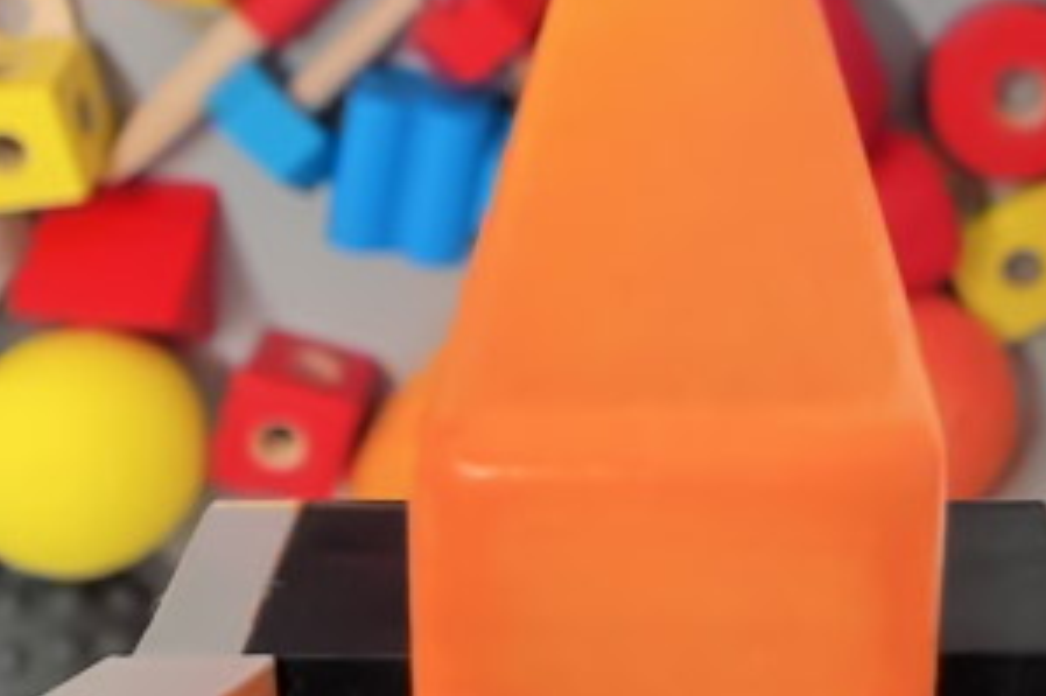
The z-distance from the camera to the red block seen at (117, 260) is 45.2 cm.
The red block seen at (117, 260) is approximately 4.4 cm in width.
